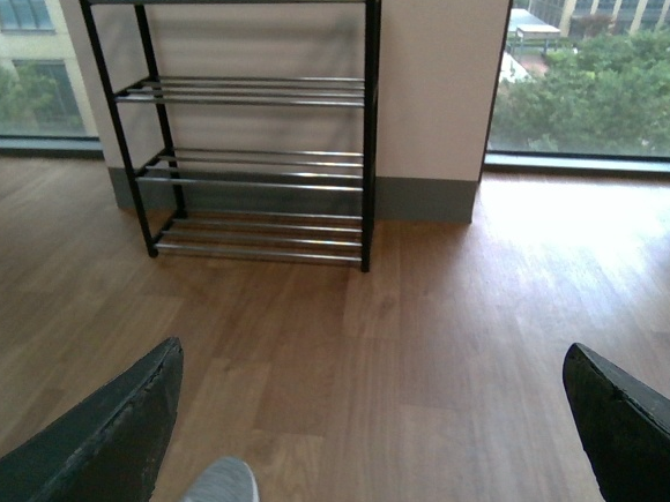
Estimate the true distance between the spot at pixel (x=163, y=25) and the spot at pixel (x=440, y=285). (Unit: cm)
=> 78.2 centimetres.
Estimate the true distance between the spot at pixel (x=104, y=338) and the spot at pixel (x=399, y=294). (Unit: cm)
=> 55.3 centimetres.
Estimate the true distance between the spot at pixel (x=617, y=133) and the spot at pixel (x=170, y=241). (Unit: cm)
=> 134.6 centimetres.
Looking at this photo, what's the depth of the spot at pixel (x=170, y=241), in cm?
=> 109.3 centimetres.
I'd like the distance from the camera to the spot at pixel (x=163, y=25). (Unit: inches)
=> 37.1 inches.
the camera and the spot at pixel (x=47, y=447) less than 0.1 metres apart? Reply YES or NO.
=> YES.
